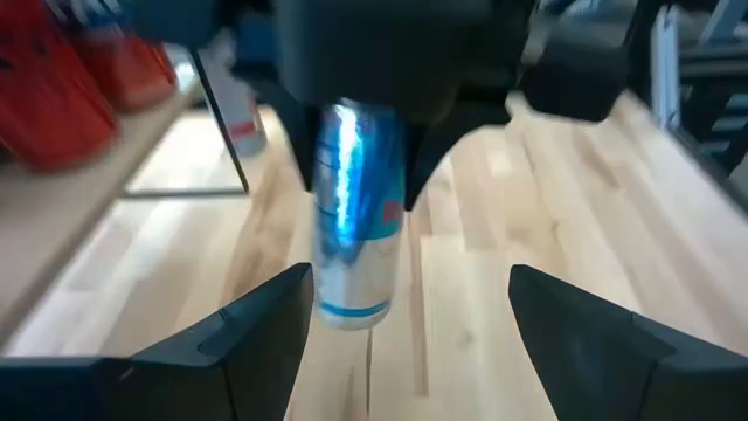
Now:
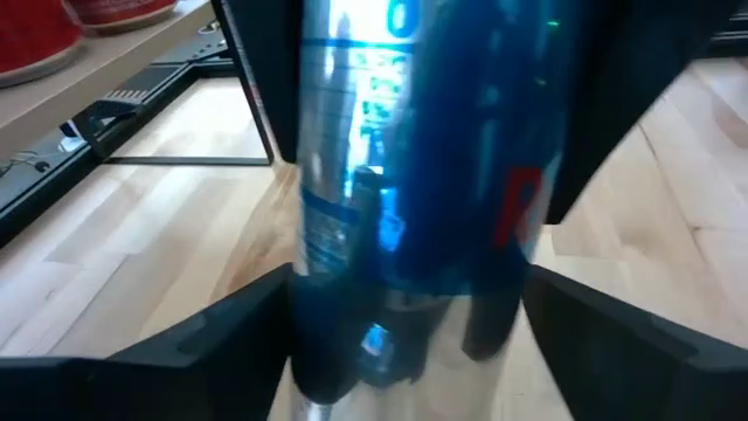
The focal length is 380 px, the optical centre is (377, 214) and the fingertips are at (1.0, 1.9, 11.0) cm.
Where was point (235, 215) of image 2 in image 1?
[225, 240]
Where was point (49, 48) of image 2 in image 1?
[100, 139]
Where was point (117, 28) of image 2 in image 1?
[137, 107]
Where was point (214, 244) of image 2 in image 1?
[212, 266]
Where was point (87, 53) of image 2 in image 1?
[122, 133]
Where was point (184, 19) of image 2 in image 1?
[182, 93]
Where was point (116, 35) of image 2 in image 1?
[137, 112]
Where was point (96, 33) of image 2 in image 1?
[120, 113]
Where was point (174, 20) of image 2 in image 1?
[175, 95]
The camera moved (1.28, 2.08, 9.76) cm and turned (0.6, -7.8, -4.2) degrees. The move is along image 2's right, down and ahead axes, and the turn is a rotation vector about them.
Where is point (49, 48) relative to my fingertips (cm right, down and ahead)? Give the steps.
In image 1: (100, 139)
Lens distortion: small
With the camera's turn undone = (100, 139) rotated by (-0.6, 7.8, 4.2) degrees = (178, 132)
Disparity in x = 178 - 49 = 129 px
Pixels from centre = 178 - 377 = -199 px
Depth = (focal length * move right - pixels from centre * move ahead) / disparity = (380 * 1.28 - (-199) * 9.76) / 129 = (486.4 - (-1942.24)) / 129 = 2428.64 / 129 = 18.8 cm
Right of the camera: about -16.4 cm
Down from the camera: about -8.3 cm
Offset = (right, down, depth) - fingertips = (-16.4, -8.3, 18.8) - (1.0, 1.9, 11.0) = (-17.4, -10.2, 7.8) cm
Between the fingers? no
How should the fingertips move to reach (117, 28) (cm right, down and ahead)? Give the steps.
In image 1: (137, 107)
Lens distortion: small
With the camera's turn undone = (137, 107) rotated by (-0.6, 7.8, 4.2) degrees = (212, 104)
Disparity in x = 212 - 117 = 95 px
Pixels from centre = 212 - 377 = -165 px
Depth = (focal length * move right - pixels from centre * move ahead) / disparity = (380 * 1.28 - (-165) * 9.76) / 95 = (486.4 - (-1610.4)) / 95 = 2096.8 / 95 = 22.1 cm
Right of the camera: about -15.3 cm
Down from the camera: about -10.9 cm
Offset = (right, down, depth) - fingertips = (-15.3, -10.9, 22.1) - (1.0, 1.9, 11.0) = (-16.3, -12.8, 11.1) cm
Between the fingers? no
